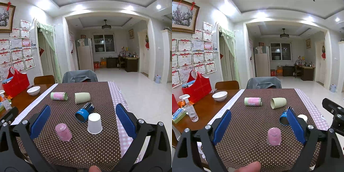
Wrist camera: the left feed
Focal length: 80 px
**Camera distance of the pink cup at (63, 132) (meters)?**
0.29 meters

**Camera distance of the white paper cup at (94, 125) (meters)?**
0.32 meters

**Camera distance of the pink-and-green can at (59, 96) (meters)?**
0.60 meters

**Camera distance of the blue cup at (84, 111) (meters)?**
0.40 meters

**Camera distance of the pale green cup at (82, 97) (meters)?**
0.55 meters

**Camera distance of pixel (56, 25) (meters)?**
1.98 meters

